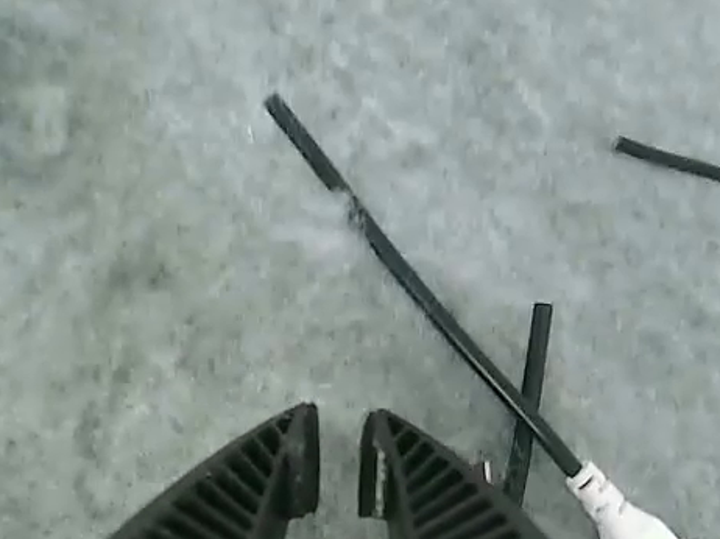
Question: Between point (176, 164) and point (513, 214), which is at greater depth?
Options: point (176, 164) | point (513, 214)
Answer: point (513, 214)

Question: If you stretched a string from point (176, 164) straight to point (465, 225), how long would it be?
Options: 3.9 cm | 8.3 cm
Answer: 8.3 cm

Question: Checking: how far is point (401, 502) from my camera right now?
Options: 10.5 cm | 6.3 cm | 2.3 cm | 3.8 cm
Answer: 10.5 cm

Question: Point (465, 225) or point (300, 463): which one is farther away from the camera?
Options: point (465, 225) | point (300, 463)
Answer: point (465, 225)

